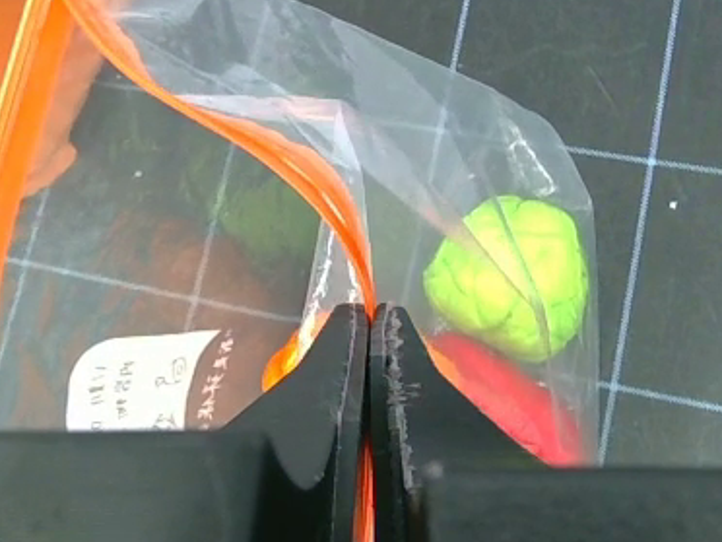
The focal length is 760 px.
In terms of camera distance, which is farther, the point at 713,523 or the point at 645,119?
the point at 645,119

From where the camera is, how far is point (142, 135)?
0.424m

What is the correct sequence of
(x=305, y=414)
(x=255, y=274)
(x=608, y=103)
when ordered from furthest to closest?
1. (x=255, y=274)
2. (x=608, y=103)
3. (x=305, y=414)

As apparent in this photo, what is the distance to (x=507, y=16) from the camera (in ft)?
1.264

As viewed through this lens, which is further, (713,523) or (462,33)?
(462,33)

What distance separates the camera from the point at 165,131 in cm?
42.3

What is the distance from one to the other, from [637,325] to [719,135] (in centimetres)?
10.0

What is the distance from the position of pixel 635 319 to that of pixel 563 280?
0.039 metres

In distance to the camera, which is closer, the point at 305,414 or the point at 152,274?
the point at 305,414

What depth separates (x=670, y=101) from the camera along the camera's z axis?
361 mm

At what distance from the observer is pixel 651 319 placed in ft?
1.148

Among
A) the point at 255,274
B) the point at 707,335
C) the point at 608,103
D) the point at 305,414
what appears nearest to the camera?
the point at 305,414

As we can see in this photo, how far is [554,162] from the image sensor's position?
36.2cm

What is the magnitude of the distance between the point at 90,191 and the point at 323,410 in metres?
0.372

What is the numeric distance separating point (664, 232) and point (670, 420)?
0.285 feet

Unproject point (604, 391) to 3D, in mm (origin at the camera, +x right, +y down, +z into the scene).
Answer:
(113, 55, 351)

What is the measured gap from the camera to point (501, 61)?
0.383 metres

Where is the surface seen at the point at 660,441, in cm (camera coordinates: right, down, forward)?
(13.6, 7.7, 34.2)

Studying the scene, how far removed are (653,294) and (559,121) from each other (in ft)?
0.313

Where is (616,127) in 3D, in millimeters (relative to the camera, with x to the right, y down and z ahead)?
(125, -70, 365)

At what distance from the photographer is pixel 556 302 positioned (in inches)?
13.73

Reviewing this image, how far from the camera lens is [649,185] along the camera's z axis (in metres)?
0.358

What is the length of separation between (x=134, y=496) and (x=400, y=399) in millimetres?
66
